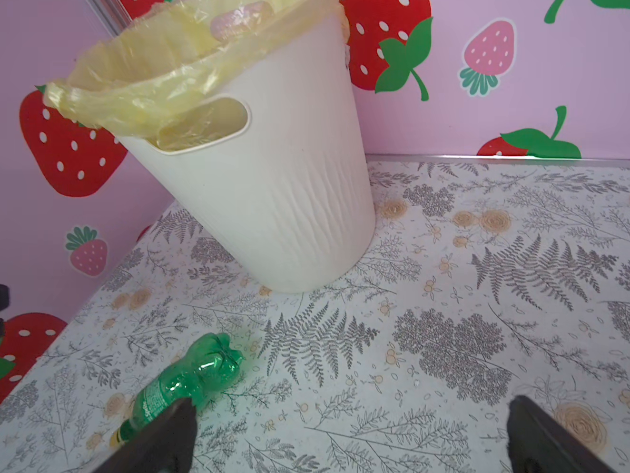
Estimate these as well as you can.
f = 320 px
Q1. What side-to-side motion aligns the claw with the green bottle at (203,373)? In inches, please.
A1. 6.2 in to the left, roughly.

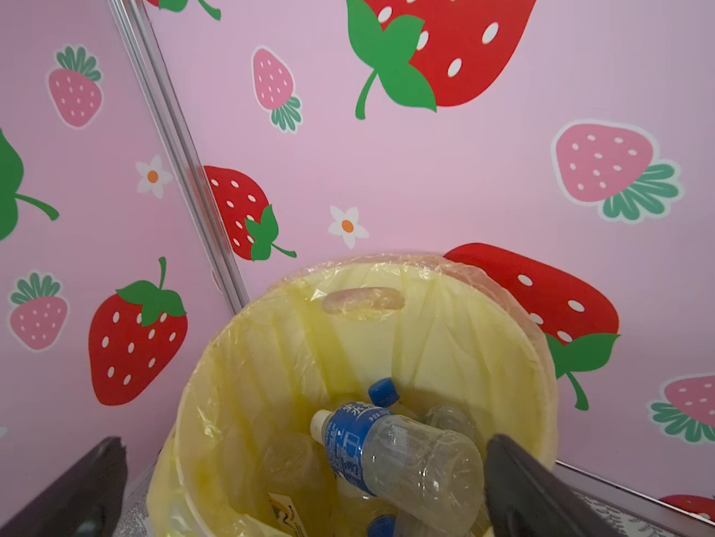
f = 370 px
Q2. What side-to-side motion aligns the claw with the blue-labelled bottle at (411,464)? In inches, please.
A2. 3.3 in to the right, roughly.

